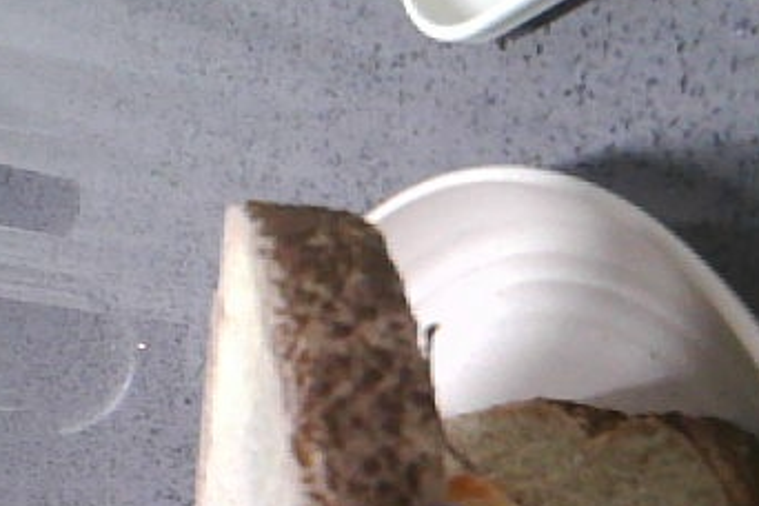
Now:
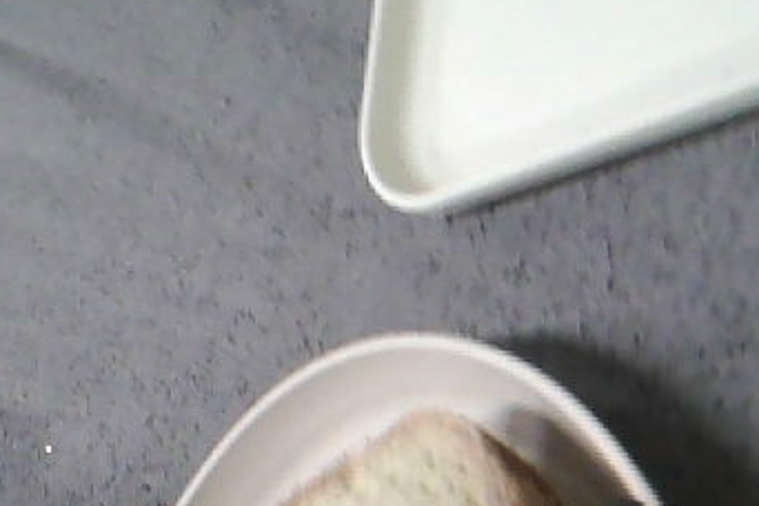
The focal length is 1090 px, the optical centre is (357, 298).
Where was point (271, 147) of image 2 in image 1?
[317, 3]
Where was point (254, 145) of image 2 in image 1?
[299, 4]
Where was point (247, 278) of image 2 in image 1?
[307, 146]
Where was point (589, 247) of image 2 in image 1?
[657, 46]
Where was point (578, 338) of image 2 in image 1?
[650, 149]
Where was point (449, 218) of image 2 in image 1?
[501, 42]
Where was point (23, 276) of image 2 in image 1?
[101, 181]
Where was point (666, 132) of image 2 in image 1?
out of view
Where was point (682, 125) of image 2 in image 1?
out of view
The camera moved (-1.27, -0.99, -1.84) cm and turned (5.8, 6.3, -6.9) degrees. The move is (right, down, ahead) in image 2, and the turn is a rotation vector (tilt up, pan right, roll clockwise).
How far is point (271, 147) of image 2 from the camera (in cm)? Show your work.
Same point in image 1: (317, 3)
Lens distortion: small
Without the rotation = (317, 3) rotated by (-5.8, -6.3, 6.9) degrees = (227, 107)
Shift in x = 227 − 271 = -44 px
Pixels from centre = 227 − 357 = -130 px
Depth = (focal length × move right − pixels from centre × move ahead) ÷ shift = (1090 × (-1.27) − (-130) × (-1.84)) ÷ (-44) = (-1384.3 − 239.2) ÷ (-44) = -1623.5 ÷ (-44) = 36.9 cm
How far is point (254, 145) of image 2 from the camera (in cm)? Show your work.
Same point in image 1: (299, 4)
Lens distortion: small
Without the rotation = (299, 4) rotated by (-5.8, -6.3, 6.9) degrees = (209, 105)
Shift in x = 209 − 254 = -45 px
Pixels from centre = 209 − 357 = -148 px
Depth = (focal length × move right − pixels from centre × move ahead) ÷ shift = (1090 × (-1.27) − (-148) × (-1.84)) ÷ (-45) = (-1384.3 − 272.32) ÷ (-45) = -1656.62 ÷ (-45) = 36.8 cm
